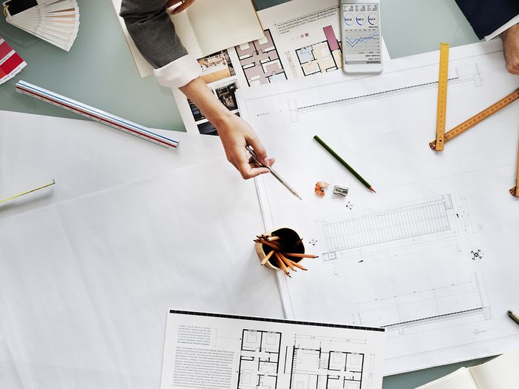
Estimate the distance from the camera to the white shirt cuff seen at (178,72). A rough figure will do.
1.3 meters
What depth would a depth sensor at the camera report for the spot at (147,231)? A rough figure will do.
1.4 meters
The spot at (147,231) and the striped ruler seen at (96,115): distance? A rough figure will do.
0.2 meters
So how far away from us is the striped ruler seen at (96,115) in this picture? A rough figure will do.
1.4 meters
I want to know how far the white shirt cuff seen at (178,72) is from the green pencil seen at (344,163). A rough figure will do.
0.3 meters
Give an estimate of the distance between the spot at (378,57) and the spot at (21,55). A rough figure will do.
0.7 meters
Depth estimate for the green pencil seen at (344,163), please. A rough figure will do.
1.4 meters
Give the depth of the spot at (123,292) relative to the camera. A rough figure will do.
1.4 meters
